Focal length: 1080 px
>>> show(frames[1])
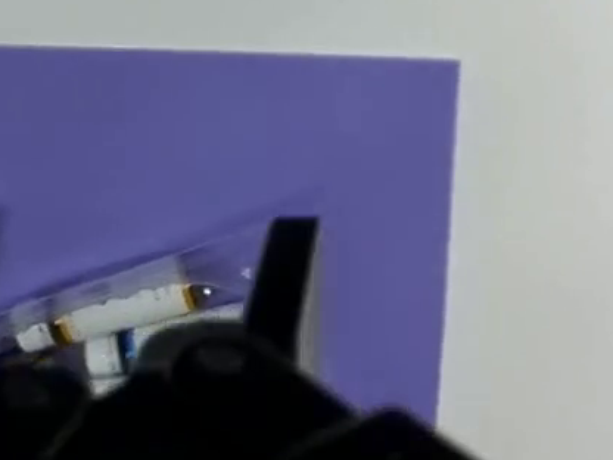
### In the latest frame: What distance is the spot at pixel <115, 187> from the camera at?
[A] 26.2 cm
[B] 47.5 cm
[B]

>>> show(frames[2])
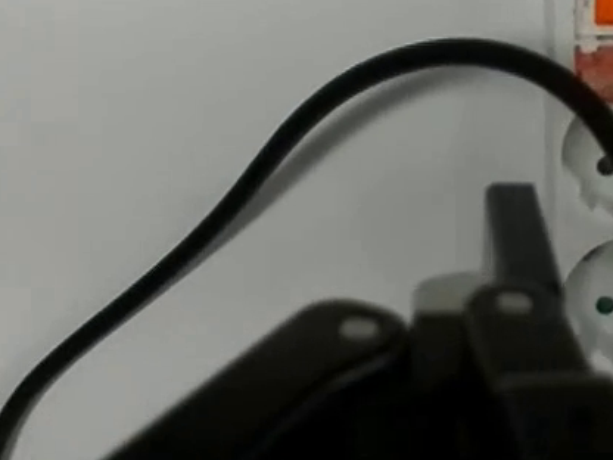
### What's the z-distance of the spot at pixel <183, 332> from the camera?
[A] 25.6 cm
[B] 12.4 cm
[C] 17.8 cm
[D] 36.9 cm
[D]

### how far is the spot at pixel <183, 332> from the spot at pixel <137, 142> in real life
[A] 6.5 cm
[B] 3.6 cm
[A]

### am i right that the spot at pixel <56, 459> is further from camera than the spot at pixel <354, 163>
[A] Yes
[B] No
[A]

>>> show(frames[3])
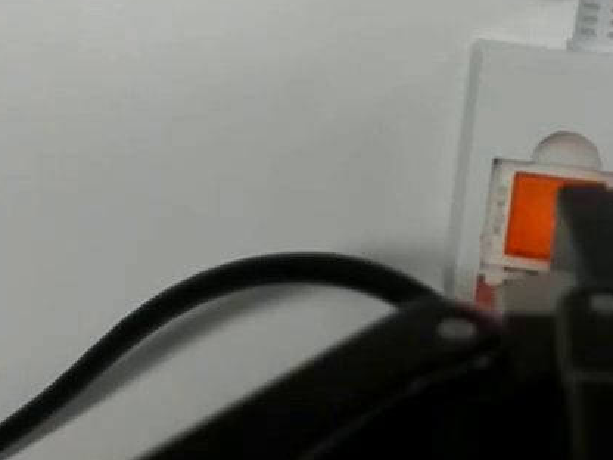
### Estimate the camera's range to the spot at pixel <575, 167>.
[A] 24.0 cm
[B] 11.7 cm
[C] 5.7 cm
[A]

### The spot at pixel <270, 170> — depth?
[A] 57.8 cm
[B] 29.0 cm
[B]

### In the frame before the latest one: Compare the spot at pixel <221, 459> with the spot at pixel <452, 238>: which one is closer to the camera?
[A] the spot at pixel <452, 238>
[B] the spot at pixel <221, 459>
[B]

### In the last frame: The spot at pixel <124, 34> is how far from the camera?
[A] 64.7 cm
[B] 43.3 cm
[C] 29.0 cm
[C]

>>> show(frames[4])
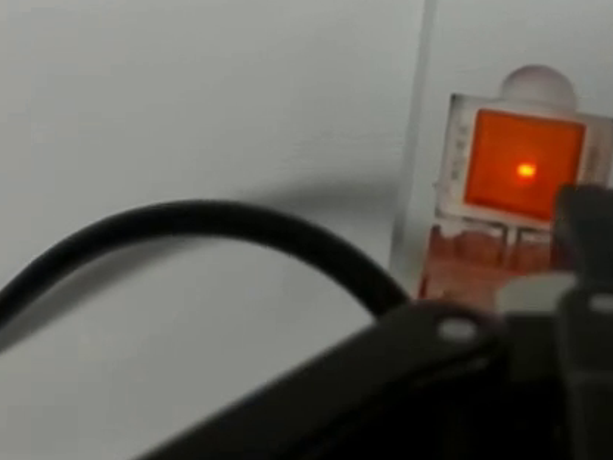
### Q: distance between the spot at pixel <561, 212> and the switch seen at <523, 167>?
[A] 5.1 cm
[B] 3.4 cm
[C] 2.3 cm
[A]

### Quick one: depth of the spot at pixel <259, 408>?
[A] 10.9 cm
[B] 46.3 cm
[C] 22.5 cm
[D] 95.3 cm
[A]

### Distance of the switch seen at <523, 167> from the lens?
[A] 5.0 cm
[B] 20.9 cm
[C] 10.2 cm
[B]

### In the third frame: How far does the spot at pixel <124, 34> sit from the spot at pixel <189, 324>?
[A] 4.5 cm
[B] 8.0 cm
[B]

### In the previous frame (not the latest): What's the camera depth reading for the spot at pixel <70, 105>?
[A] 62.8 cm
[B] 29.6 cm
[B]

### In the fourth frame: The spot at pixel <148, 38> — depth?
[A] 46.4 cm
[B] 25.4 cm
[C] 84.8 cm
[B]

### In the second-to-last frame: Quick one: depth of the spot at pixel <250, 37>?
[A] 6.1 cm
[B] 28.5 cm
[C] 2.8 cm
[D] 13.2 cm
[B]

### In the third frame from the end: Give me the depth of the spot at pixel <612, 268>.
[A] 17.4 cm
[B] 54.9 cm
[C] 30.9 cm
[C]

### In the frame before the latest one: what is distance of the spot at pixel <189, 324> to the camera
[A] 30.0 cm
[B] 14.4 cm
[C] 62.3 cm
[A]

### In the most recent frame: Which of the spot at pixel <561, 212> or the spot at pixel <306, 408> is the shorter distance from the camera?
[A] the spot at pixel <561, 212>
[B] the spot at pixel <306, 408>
[B]

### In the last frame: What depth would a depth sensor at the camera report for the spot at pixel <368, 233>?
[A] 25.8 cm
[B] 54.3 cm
[A]

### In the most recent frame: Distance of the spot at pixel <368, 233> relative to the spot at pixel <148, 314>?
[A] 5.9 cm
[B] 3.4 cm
[A]

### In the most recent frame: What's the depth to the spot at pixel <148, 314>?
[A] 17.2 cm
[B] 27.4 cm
[B]

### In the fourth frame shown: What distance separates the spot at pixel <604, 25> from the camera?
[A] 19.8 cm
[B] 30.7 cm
[A]

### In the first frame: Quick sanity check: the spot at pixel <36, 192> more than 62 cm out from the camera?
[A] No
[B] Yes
[A]

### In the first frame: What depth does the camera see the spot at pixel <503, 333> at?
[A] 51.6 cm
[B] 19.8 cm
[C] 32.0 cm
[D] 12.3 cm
[A]

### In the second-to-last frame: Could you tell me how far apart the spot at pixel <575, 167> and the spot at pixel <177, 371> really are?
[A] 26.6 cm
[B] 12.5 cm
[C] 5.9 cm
[B]

